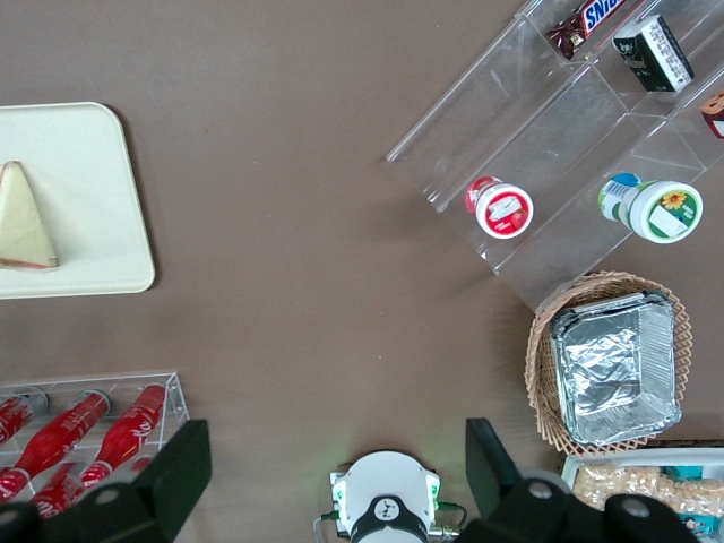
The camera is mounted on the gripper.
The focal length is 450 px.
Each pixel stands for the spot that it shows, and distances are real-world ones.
| distance between the spot at 239,255 and the spot at 217,463 | 393 mm. |
| the spot at 597,412 to the spot at 342,482 straight line | 406 mm. |
| camera depth of the spot at 239,255 | 629 mm. |
| the spot at 544,175 camera distance | 597 mm. |
| spatial distance the spot at 224,351 to the spot at 544,175 | 524 mm. |
